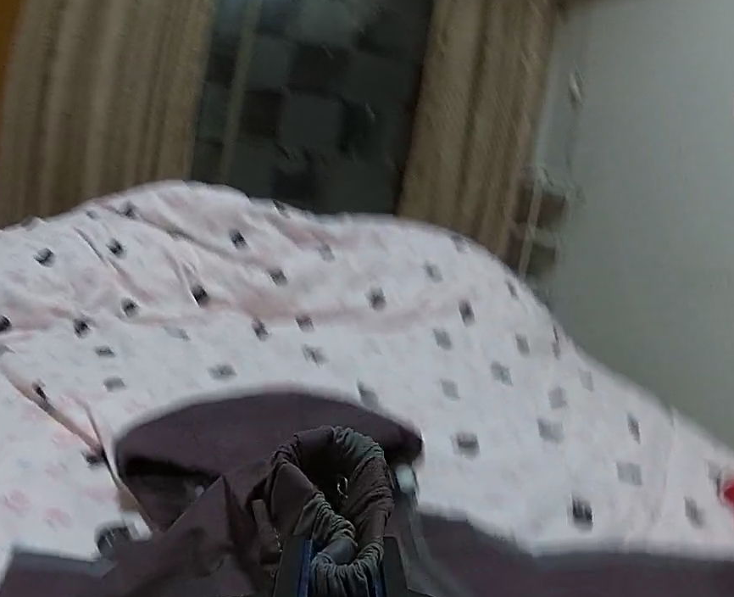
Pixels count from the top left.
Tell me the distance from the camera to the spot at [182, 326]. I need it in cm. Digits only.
74.0
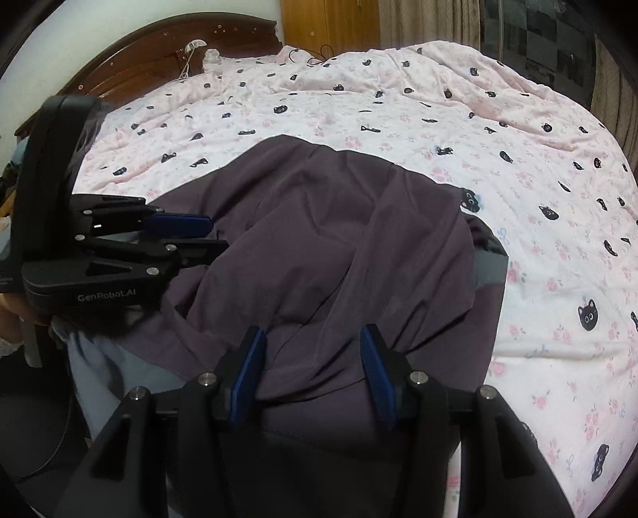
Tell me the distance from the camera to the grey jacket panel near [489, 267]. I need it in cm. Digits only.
12.6
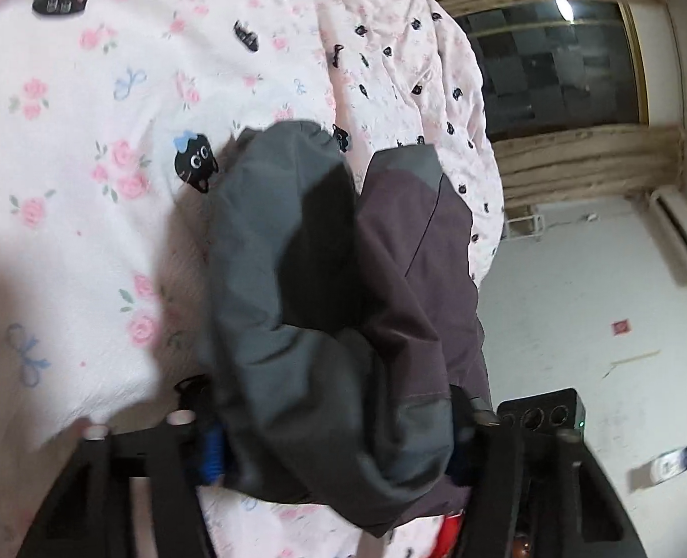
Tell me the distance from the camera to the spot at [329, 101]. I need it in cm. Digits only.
28.0
